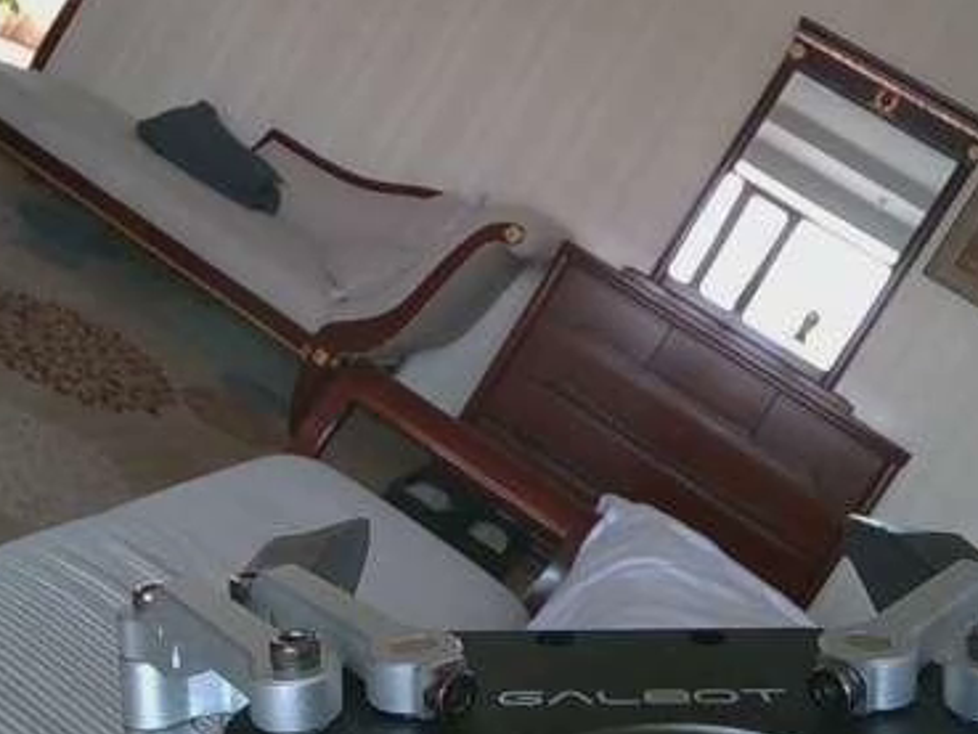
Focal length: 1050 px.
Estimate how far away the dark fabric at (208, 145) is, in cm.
328.4
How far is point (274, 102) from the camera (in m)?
3.67
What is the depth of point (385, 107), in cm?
361.2
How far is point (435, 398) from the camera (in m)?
3.50
